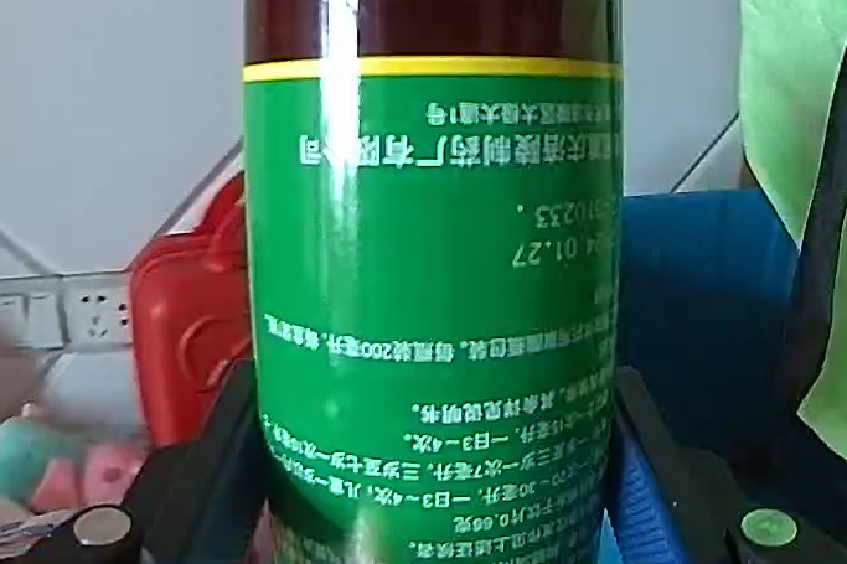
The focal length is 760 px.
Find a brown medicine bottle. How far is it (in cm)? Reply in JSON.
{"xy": [432, 327], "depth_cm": 8.2}
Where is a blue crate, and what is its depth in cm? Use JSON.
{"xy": [692, 340], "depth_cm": 63.4}
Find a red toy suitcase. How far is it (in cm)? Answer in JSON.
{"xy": [190, 327], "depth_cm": 56.2}
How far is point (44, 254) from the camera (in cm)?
66.6
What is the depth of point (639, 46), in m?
0.811
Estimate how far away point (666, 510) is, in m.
0.082
